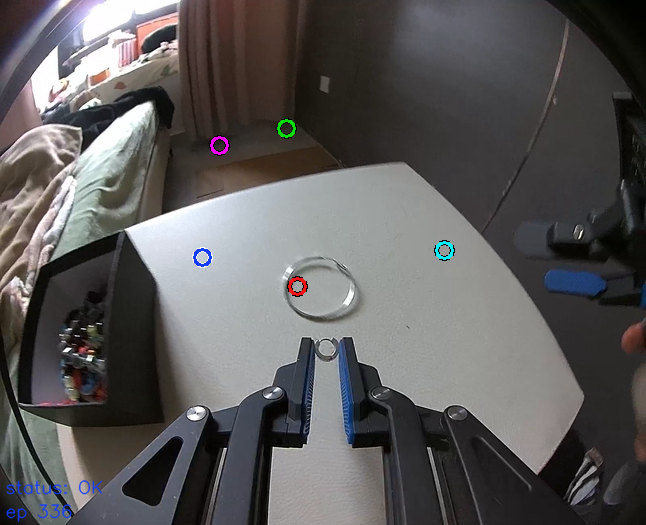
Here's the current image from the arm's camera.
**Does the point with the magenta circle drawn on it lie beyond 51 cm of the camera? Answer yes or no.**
Yes.

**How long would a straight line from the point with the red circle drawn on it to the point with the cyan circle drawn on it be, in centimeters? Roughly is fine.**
14

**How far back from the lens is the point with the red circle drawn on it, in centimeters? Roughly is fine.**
18

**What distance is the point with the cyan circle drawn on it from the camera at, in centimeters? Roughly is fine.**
21

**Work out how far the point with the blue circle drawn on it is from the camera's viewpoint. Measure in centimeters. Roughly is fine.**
19

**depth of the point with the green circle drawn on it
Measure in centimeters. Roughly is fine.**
134

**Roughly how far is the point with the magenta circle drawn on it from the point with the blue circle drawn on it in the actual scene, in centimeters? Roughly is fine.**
136

